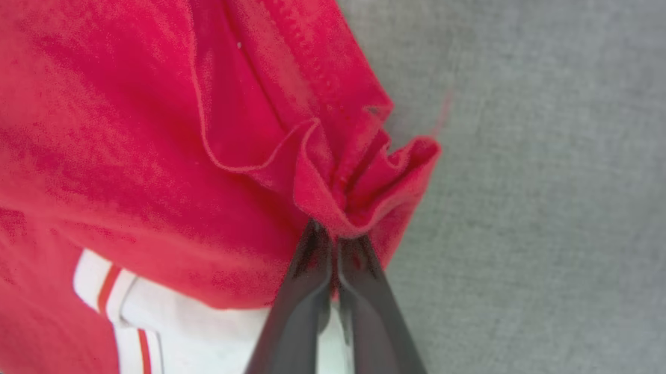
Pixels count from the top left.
[request] Could you tell me how far apart the surface at 66,83 and the surface at 657,340 really are? Report lengths in centimetres. Roughly is fine. Tell me briefly.
[reply] I get 22 cm.
[request] Along the viewing direction, how far away is the surface at 56,98? Report lengths in centimetres. Roughly is fine. Tell me briefly.
[reply] Its depth is about 11 cm.
[request] What is the depth value of the surface at 66,83? Report lengths in centimetres. Roughly is fine. Tell me briefly.
[reply] That's 11 cm.
[request] please estimate depth for the surface at 654,251
Report lengths in centimetres. Roughly is fine. Tell me briefly.
[reply] Approximately 12 cm.
